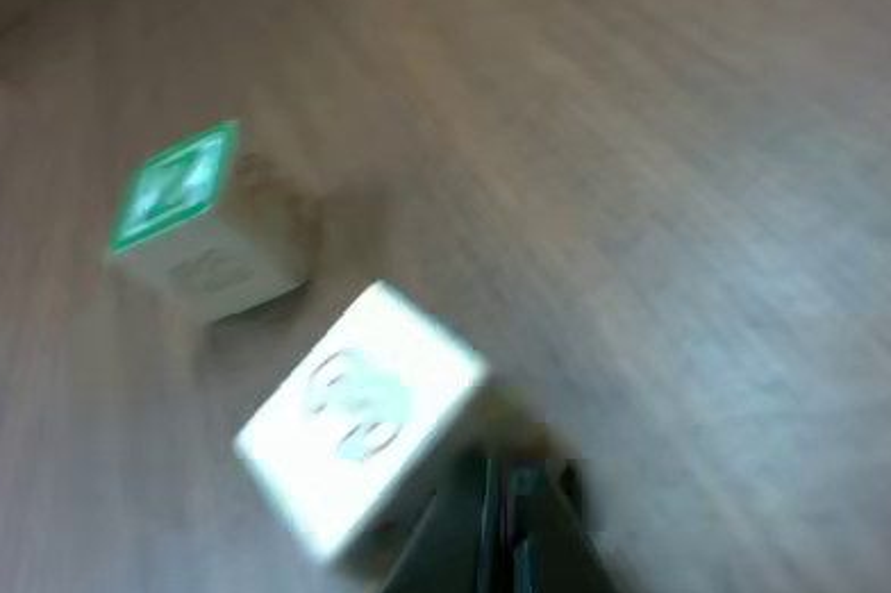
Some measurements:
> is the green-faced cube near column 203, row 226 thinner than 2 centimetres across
Nope.
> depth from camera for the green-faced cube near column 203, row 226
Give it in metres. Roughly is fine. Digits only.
0.15
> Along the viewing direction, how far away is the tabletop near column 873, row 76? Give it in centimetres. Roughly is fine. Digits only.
13
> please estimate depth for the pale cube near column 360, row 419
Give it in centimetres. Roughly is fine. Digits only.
8
